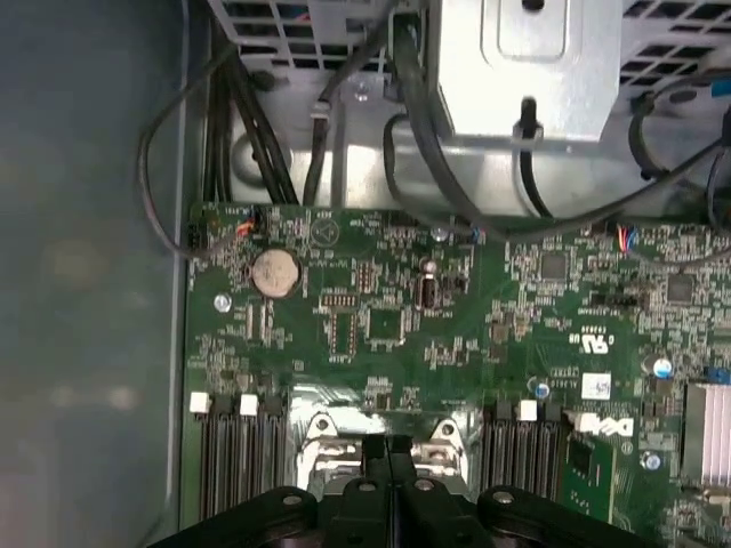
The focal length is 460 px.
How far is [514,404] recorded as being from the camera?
0.644 ft

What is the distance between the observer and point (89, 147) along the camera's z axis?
0.126 m

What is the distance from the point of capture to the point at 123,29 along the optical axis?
143 millimetres

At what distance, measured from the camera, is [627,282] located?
202 mm

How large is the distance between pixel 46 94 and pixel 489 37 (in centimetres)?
11.0

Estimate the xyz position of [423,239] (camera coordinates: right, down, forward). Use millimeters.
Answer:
(27, -18, 201)

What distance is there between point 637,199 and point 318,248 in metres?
0.137

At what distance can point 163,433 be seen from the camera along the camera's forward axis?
7.44 inches

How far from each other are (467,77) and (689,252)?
0.152 metres

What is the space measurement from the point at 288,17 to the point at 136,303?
0.116m

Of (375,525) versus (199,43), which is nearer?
(375,525)

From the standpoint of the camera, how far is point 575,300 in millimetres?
201

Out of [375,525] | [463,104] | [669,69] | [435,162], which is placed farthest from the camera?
[669,69]

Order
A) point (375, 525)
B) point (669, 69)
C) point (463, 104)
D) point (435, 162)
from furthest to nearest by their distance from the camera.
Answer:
point (669, 69) → point (435, 162) → point (463, 104) → point (375, 525)

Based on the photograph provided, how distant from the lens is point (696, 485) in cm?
20.3

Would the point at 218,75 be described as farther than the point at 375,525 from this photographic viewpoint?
Yes

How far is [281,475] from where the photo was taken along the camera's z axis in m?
0.200

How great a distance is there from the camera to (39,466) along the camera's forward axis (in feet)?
0.367

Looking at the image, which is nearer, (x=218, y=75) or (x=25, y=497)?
(x=25, y=497)

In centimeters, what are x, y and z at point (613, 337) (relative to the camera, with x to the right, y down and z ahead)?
(11.3, 2.6, 20.2)

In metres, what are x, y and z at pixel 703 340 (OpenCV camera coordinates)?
(0.153, 0.028, 0.202)

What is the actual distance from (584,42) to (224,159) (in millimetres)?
156

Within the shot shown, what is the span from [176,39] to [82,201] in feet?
0.317
